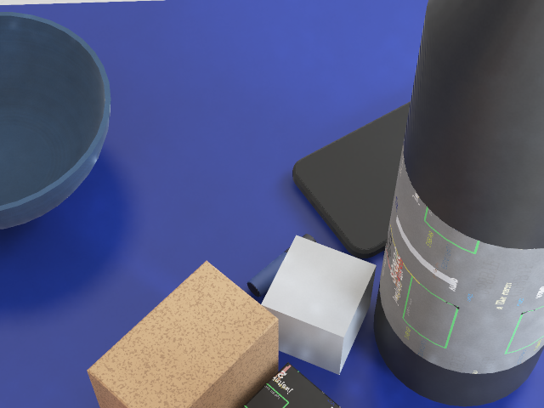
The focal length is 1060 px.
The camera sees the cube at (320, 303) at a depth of 52 centimeters.
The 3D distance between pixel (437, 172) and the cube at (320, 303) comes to 14 centimeters.
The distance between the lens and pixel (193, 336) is 48 centimeters.
